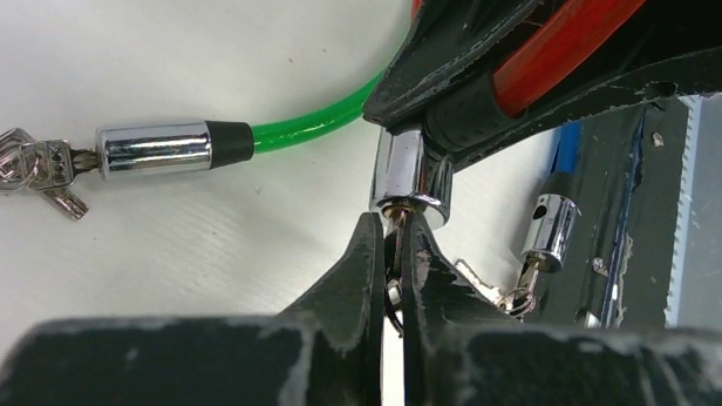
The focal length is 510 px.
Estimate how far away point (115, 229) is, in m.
0.197
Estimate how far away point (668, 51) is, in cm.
13.9
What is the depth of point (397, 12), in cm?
30.4
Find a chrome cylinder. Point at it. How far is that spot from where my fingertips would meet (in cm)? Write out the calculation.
Where the fingertips would meet: pixel (396, 222), depth ≈ 14.9 cm
Chrome cylinder: pixel (141, 150), depth ≈ 19.1 cm
Ahead = object depth - fingertip depth = 19.1 - 14.9 = 4.2 cm
Right of the fingertips ≈ -9.7 cm
Down from the fingertips ≈ -2.2 cm
Distance = √(ahead² + right² + down²) = √(4.2² + (-9.7)² + (-2.2)²) = 10.8 cm
